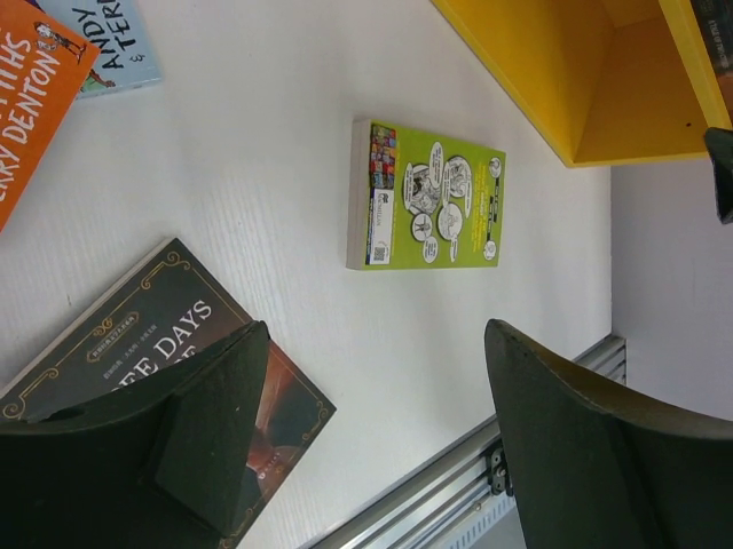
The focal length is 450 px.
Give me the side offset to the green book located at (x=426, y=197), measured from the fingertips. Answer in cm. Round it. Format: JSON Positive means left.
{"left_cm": -5}
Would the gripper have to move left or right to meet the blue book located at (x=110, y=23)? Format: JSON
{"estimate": "left"}
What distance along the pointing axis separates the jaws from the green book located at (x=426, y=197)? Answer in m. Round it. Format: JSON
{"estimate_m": 0.25}
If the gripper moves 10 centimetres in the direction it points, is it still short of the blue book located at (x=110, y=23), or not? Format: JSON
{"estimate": true}
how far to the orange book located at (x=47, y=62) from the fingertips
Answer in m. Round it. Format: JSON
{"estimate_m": 0.22}
